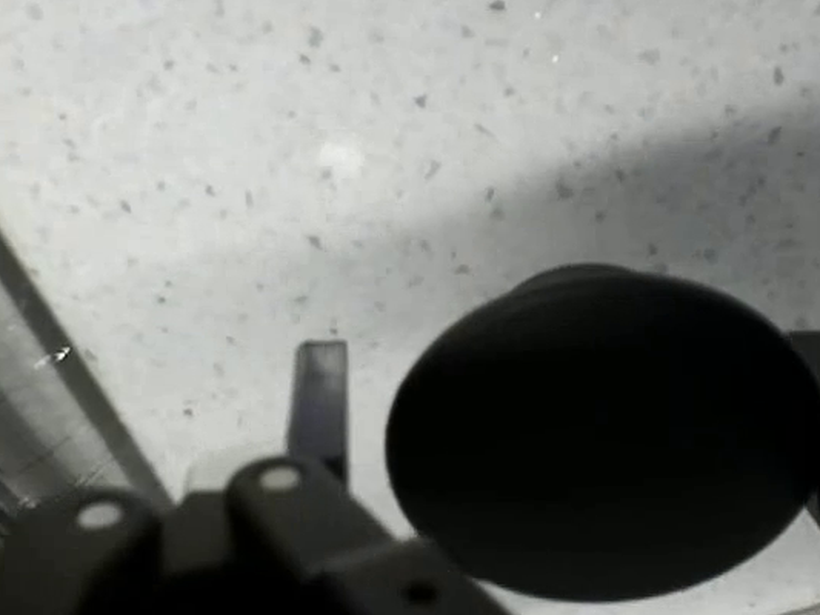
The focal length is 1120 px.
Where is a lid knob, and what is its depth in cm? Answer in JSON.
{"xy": [605, 442], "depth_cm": 15.1}
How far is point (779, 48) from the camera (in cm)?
18.6
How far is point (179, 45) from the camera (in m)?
0.20
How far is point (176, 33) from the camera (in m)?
0.19
